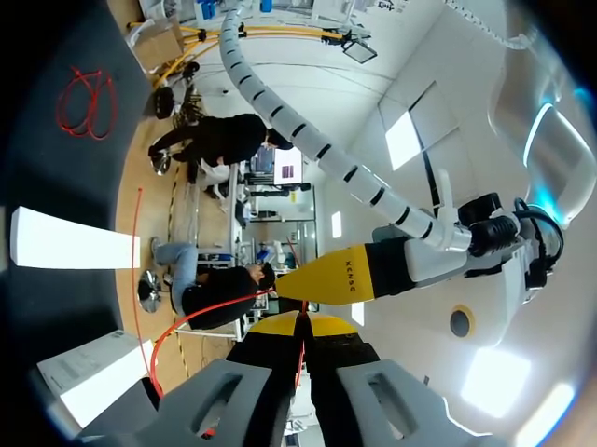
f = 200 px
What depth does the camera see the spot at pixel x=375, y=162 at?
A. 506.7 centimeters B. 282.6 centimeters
B

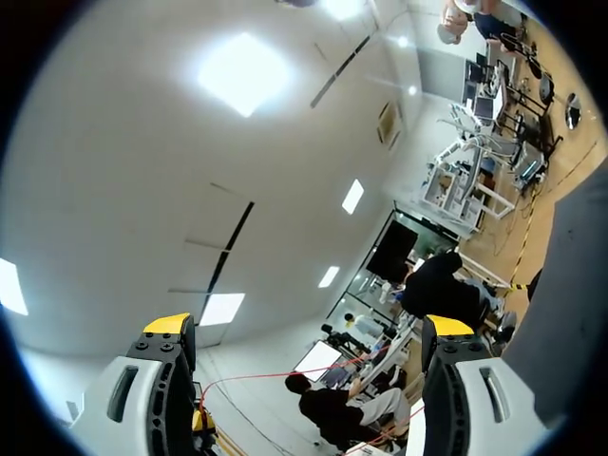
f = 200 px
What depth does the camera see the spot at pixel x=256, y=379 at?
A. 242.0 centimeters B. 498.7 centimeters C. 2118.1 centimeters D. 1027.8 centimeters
A

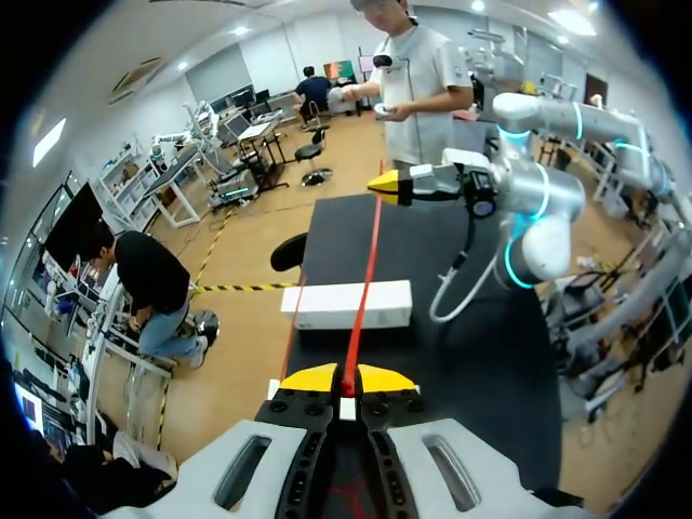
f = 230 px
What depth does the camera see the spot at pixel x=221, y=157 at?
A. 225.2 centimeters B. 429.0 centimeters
A

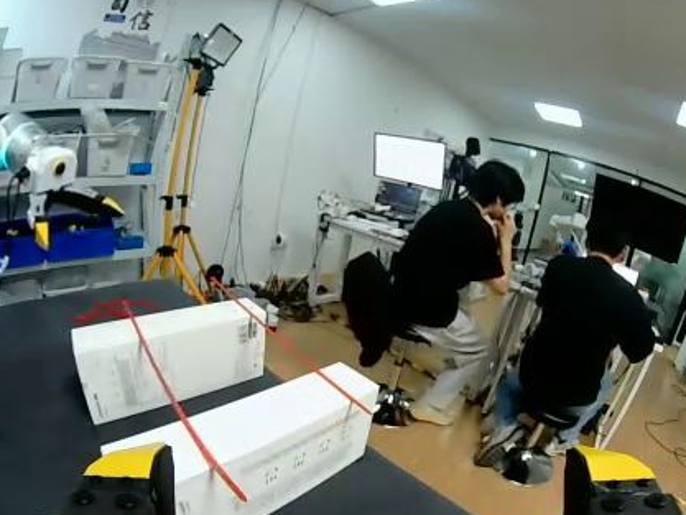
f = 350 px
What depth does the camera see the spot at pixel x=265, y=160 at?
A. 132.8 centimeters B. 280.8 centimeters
B

